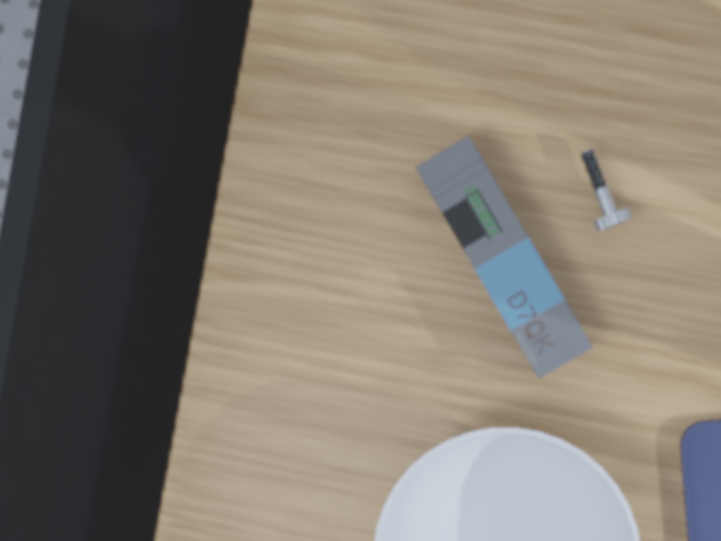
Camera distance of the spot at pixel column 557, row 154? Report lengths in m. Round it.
0.71 m
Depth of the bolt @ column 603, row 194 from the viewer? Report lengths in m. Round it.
0.68 m
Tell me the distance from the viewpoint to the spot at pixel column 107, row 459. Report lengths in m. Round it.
0.82 m
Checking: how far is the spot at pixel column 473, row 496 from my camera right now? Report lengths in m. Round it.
0.71 m
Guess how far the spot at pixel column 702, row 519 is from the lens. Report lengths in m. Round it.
0.68 m
